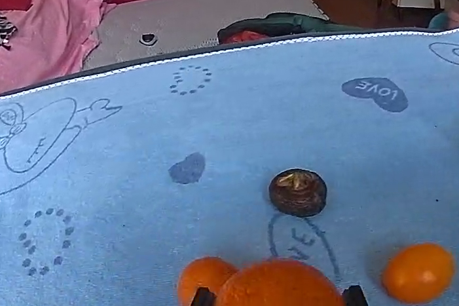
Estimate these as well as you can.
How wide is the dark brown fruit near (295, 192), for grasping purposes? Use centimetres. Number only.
4.1
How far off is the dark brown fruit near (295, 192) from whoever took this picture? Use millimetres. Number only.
284
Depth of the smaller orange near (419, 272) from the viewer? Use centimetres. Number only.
22.4
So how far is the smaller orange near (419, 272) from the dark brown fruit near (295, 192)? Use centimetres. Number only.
10.4
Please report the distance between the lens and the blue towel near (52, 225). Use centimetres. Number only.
28.3
